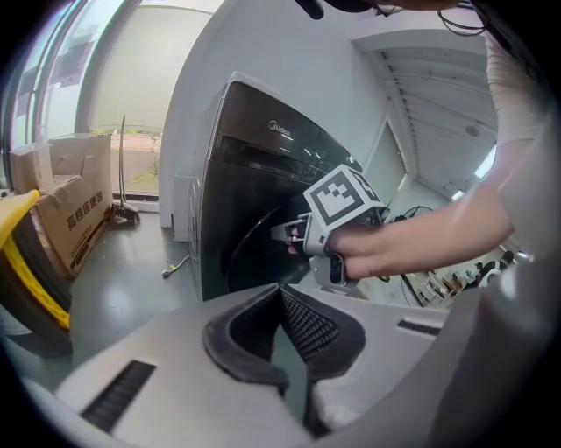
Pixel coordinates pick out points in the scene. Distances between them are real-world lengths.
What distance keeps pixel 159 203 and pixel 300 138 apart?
1089 millimetres

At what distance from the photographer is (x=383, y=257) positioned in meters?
0.13

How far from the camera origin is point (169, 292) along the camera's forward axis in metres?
0.55

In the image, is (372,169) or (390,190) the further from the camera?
(390,190)

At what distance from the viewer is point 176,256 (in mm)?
744

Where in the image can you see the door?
(249,255)

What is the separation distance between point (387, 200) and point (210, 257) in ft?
16.69

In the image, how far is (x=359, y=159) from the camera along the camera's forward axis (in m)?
1.64

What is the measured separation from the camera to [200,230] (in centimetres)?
24.6

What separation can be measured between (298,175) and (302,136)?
0.09 m

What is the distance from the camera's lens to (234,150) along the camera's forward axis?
0.662 feet

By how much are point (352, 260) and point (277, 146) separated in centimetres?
23.4

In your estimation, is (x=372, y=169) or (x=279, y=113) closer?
(x=279, y=113)

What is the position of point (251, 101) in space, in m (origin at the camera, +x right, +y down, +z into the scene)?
(-0.045, -0.197, 0.169)

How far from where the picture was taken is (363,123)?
1.30 m

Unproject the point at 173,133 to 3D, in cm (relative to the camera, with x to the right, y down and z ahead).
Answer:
(-67.5, -57.1, 62.6)

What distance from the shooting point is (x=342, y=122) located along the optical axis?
1.16 m

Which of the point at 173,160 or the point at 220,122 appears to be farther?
the point at 173,160
